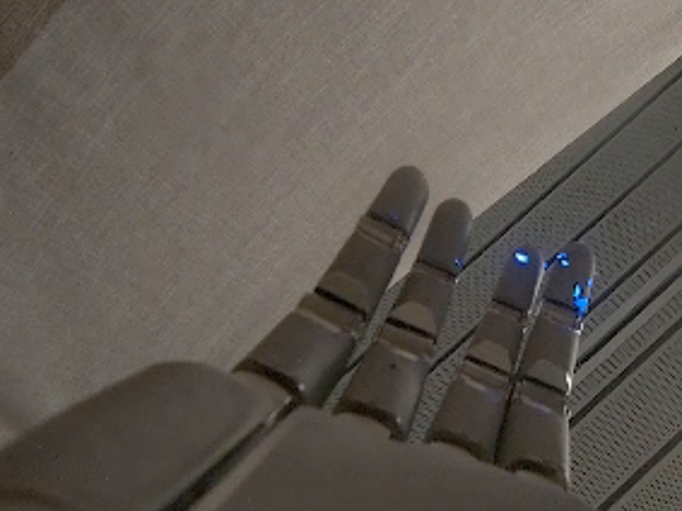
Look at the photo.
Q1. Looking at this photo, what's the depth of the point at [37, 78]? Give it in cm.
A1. 54.1 cm

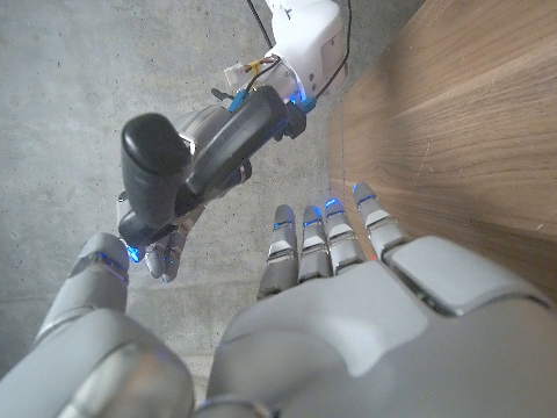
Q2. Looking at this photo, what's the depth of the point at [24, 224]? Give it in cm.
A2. 104.1 cm

